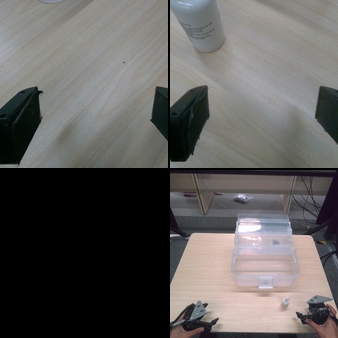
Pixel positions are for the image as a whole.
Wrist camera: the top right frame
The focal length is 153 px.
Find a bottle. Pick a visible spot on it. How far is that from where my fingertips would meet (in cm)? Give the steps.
Where the fingertips would meet: pixel (260, 92), depth ≈ 11.2 cm
Bottle: pixel (202, 26), depth ≈ 10.5 cm
Forward = object depth - fingertip depth = 10.5 - 11.2 = -0.7 cm
Right of the fingertips ≈ -4.1 cm
Down from the fingertips ≈ -4.6 cm
Distance = √(forward² + right² + down²) = √((-0.7)² + (-4.1)² + (-4.6)²) = 6.2 cm
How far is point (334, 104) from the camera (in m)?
0.078
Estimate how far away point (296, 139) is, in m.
0.116
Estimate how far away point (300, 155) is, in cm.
11.2
